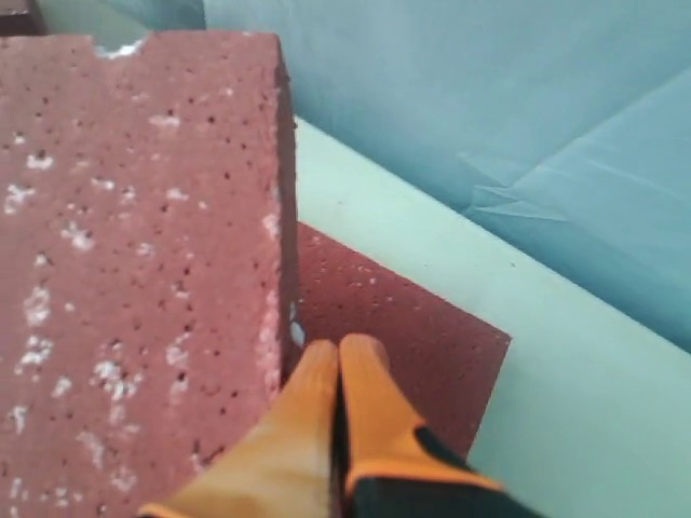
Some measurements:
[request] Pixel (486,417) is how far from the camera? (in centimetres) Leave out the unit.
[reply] 34.0
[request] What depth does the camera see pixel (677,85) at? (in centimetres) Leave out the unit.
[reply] 26.5
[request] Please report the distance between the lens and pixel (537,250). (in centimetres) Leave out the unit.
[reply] 40.2
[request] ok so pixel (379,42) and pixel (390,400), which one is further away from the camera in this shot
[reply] pixel (379,42)
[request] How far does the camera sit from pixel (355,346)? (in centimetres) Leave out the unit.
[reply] 11.0
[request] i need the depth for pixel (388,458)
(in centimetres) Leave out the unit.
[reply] 7.3
